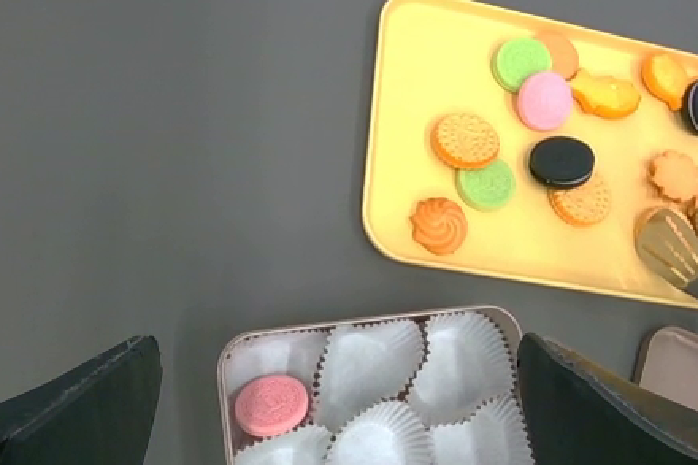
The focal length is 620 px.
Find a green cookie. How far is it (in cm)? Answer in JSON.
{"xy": [524, 56], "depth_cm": 47.4}
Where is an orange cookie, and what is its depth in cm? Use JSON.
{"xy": [464, 142], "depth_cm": 44.1}
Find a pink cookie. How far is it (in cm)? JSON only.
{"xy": [541, 102], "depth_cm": 46.4}
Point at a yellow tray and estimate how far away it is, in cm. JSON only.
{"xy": [440, 40], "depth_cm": 47.3}
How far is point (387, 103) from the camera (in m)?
0.45
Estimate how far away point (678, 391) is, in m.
0.45
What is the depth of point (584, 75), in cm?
48.4
